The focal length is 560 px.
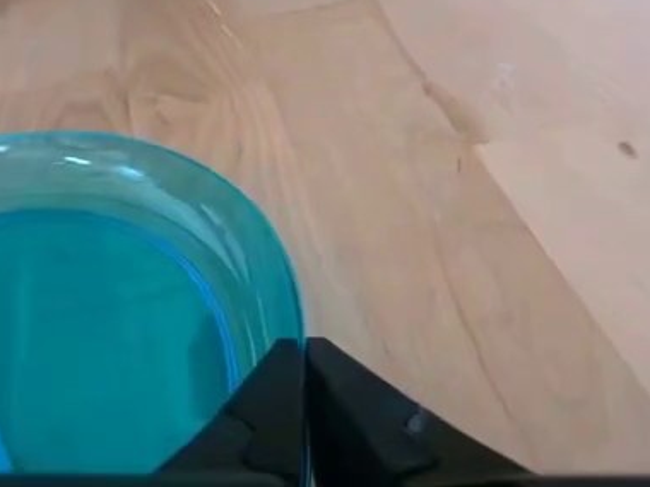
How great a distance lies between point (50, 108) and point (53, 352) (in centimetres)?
9.8

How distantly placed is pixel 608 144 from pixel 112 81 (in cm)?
15.7

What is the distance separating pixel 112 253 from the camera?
0.140 metres

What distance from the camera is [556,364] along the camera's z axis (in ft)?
0.397

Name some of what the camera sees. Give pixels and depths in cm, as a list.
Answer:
- translucent cyan plate (40, 330): 12.6 cm

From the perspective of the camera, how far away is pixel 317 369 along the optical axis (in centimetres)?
8.8

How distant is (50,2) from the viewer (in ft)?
0.745

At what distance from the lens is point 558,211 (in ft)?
0.487

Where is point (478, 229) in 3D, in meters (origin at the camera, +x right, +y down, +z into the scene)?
(0.037, -0.003, 0.145)

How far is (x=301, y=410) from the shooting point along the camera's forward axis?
0.074m

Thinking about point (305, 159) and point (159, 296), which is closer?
point (159, 296)

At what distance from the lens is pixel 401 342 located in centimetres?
12.4

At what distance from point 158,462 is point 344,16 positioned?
17.0cm

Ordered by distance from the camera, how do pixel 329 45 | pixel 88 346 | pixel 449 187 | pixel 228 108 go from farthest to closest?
pixel 329 45 > pixel 228 108 > pixel 449 187 > pixel 88 346

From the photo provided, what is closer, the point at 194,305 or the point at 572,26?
the point at 194,305

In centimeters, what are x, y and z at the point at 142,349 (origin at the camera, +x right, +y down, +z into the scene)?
(-4.3, 2.5, 12.4)

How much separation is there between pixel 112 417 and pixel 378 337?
0.061 metres

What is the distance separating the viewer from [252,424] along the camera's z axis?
0.067 m
